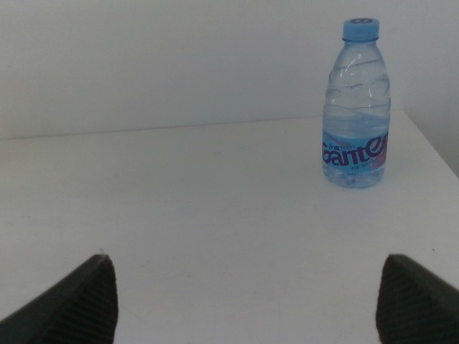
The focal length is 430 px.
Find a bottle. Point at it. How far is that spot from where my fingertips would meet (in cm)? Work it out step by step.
Where the fingertips would meet: at (248, 286), depth ~ 11.9 cm
Bottle: at (357, 104), depth ~ 40.7 cm
Forward = object depth - fingertip depth = 40.7 - 11.9 = 28.8 cm
Right of the fingertips ~ 11.8 cm
Down from the fingertips ~ -9.4 cm
Total distance = sqrt(forward**2 + right**2 + down**2) = sqrt(28.8**2 + 11.8**2 + (-9.4)**2) = 32.5 cm
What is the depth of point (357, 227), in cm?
40.2
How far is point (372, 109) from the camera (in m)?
0.408
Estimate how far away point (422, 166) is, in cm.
48.5
